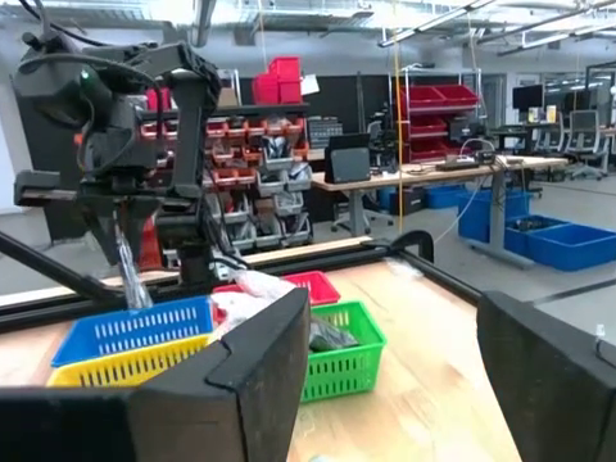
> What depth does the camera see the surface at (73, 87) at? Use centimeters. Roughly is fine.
43
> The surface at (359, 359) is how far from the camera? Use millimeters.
391
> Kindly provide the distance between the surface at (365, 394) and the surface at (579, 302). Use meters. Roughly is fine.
2.39
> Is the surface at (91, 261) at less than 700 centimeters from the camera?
Yes
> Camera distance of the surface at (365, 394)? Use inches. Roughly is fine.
16
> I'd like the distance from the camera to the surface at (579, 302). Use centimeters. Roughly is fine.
224
